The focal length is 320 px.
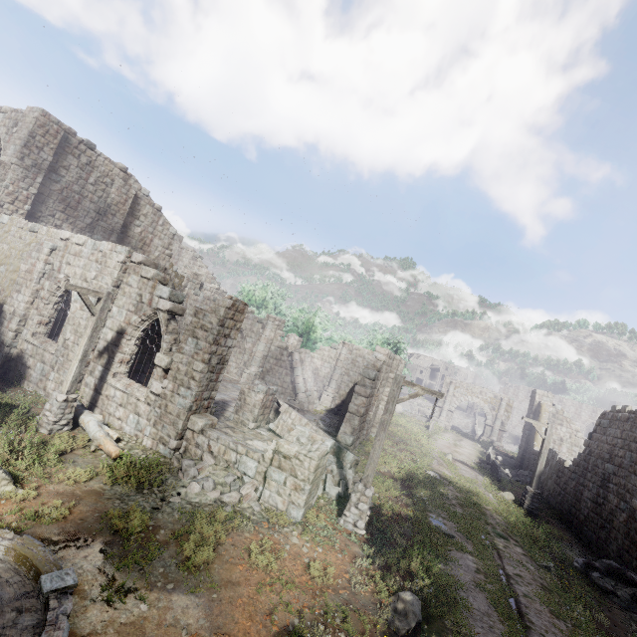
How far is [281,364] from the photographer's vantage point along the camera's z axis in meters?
25.6

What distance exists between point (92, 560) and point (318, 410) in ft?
62.2

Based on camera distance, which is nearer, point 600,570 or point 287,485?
point 287,485

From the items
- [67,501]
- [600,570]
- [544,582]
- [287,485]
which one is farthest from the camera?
[600,570]

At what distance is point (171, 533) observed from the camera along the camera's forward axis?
6.78 meters

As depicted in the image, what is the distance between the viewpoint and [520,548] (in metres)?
11.8

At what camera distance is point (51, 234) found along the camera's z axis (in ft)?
49.2

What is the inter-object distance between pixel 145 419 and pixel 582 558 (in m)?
18.2

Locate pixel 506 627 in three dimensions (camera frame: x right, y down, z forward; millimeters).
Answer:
(4312, 7103, 7320)

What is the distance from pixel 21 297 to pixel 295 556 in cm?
1589

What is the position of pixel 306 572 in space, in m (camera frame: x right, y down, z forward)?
(-0.28, 5.70, 7.14)

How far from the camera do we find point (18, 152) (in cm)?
1655

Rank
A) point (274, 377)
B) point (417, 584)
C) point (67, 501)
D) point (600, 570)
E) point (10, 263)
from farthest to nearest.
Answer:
point (274, 377) > point (10, 263) > point (600, 570) > point (417, 584) > point (67, 501)

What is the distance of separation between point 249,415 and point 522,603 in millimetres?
11460

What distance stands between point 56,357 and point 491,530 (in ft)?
62.5

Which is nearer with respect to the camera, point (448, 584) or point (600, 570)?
point (448, 584)

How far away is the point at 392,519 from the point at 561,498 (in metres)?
14.4

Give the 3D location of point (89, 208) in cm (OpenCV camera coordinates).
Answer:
(-1474, -707, 2047)

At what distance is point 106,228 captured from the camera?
70.1 ft

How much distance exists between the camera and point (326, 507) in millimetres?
10047

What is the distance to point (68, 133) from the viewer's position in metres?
18.3

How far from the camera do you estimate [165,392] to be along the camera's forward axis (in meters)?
11.0

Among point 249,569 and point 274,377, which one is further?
point 274,377
